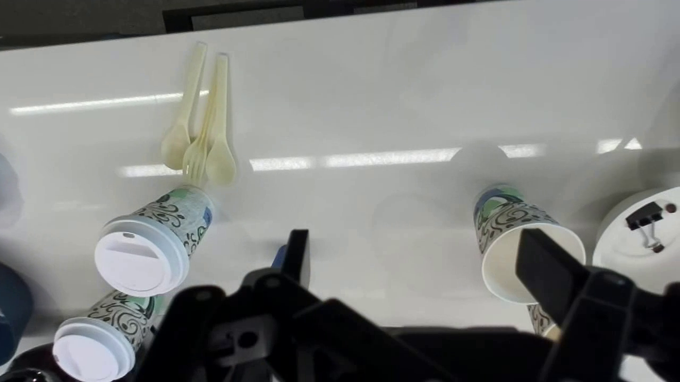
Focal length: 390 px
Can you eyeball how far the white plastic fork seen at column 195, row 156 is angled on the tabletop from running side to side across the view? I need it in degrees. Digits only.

74

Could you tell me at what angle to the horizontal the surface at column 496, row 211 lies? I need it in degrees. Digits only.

83

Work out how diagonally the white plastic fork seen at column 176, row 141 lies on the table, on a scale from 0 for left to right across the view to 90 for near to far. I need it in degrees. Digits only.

63

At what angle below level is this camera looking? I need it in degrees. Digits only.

66

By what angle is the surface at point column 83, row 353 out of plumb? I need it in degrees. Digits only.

89

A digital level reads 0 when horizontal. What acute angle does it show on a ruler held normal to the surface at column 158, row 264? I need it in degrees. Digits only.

89

